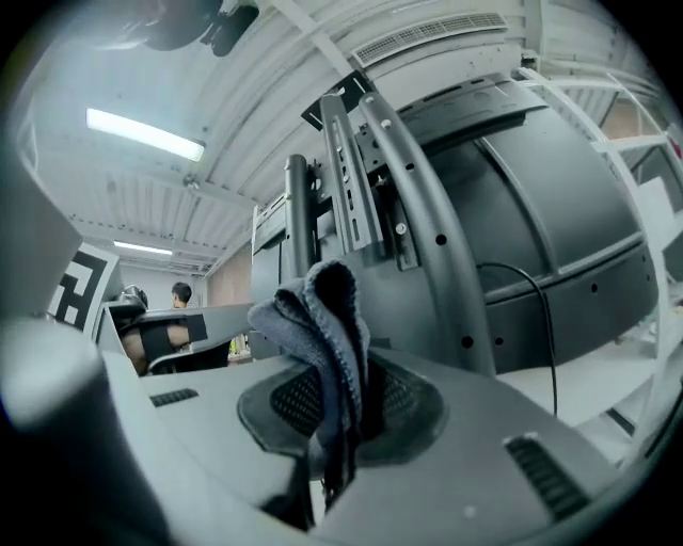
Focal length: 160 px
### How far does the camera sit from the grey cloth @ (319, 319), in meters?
Its depth is about 0.072 m.

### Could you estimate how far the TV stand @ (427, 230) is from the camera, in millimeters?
145 mm from the camera.

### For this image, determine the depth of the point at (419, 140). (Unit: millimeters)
I'd say 195 mm.

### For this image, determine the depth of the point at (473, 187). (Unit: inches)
The depth is 8.5 in.

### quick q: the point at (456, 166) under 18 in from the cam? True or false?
true

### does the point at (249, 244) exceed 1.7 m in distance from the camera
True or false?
true

